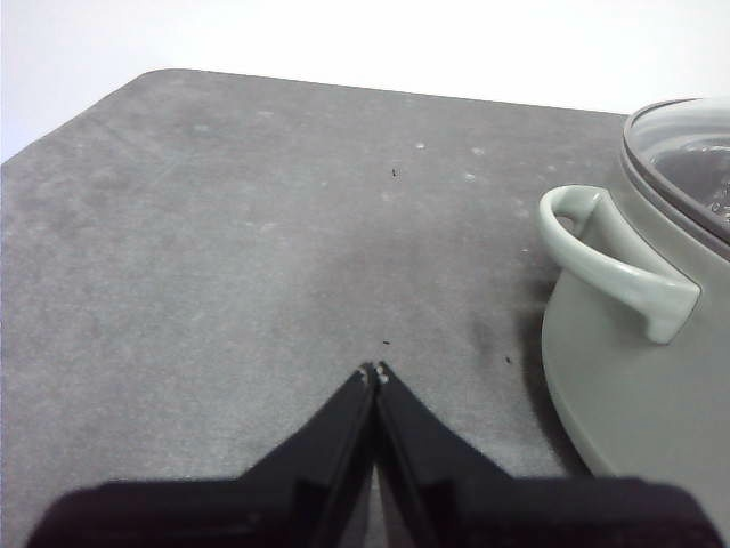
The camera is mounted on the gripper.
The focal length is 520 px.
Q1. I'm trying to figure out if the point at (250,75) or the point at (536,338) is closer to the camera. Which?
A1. point at (536,338)

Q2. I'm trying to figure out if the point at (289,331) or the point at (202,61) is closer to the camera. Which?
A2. point at (289,331)

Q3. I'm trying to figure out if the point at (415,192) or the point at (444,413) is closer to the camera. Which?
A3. point at (444,413)

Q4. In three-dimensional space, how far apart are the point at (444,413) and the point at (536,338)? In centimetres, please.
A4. 8.9

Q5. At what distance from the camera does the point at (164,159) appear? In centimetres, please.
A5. 48.5

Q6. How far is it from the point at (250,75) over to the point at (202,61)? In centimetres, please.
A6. 6.5

